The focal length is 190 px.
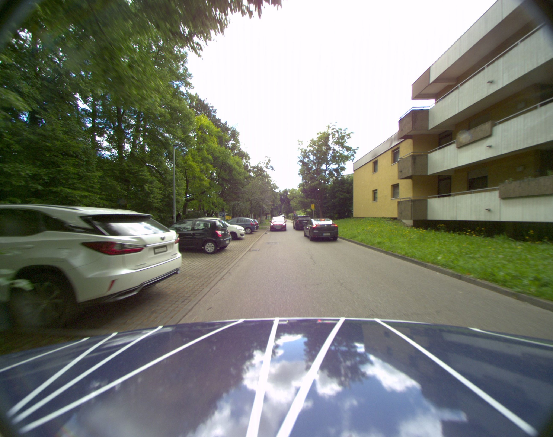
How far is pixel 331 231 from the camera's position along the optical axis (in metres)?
11.5

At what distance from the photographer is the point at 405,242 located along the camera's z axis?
8.30m

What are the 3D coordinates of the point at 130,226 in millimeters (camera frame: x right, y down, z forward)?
(-2562, 96, 3373)

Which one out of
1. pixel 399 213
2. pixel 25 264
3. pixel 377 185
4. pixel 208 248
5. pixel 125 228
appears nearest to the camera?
pixel 25 264

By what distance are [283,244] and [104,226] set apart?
31.3ft

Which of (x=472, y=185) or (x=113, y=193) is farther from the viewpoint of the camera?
(x=113, y=193)

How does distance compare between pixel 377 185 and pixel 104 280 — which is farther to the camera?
pixel 377 185

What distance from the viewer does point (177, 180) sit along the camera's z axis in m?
16.7

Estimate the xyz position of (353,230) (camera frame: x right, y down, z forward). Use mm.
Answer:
(5246, 664, 13367)

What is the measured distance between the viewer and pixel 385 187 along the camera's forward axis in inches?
650

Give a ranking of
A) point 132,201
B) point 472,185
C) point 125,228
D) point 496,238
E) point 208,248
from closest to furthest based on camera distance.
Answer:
point 125,228 < point 208,248 < point 496,238 < point 472,185 < point 132,201

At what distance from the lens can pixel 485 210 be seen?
851cm

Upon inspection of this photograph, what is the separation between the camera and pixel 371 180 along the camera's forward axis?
19094mm

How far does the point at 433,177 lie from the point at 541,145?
6.41 m

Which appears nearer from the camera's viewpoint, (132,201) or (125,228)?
(125,228)

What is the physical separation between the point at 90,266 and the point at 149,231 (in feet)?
3.84

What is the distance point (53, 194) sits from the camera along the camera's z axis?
1015 cm

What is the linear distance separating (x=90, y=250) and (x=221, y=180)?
982 inches

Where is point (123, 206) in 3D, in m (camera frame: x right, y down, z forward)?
(-11.93, -1.12, 15.00)

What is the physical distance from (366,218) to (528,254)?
46.5ft

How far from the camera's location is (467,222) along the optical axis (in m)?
9.34

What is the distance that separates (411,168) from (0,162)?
68.5ft

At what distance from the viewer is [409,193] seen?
1340 cm
